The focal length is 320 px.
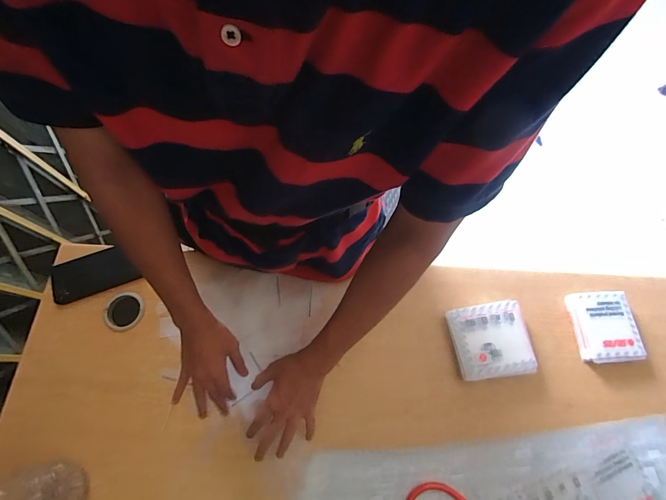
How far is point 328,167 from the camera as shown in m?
0.274

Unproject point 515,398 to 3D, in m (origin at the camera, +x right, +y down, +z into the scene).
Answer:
(0.305, 0.248, 0.540)

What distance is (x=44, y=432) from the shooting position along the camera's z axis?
495 mm

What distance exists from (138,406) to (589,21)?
26.59 inches

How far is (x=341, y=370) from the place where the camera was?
0.540 m

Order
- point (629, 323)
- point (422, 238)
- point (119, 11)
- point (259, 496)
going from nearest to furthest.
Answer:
point (119, 11)
point (422, 238)
point (259, 496)
point (629, 323)

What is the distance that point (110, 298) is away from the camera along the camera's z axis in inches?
22.78

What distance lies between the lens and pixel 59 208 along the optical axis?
0.946 metres

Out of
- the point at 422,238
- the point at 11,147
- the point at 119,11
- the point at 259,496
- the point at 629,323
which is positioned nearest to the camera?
the point at 119,11

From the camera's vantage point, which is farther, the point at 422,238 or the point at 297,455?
the point at 297,455

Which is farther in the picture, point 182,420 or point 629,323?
point 629,323

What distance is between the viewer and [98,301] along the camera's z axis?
58.1cm

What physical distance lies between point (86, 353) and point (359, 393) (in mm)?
467

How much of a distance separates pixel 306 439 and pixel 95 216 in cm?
99.1

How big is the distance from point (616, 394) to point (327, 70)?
0.687 meters

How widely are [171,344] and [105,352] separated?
4.38 inches

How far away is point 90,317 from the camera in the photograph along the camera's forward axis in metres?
0.570

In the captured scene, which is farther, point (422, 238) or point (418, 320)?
point (418, 320)

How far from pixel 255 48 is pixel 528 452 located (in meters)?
0.654

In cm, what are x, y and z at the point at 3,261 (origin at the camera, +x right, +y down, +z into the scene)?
(-80.2, 2.7, 78.7)

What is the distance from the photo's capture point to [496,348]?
55.3 cm

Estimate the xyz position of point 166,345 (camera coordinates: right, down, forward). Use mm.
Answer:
(-287, 165, 556)

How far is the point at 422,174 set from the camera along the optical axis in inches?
10.39
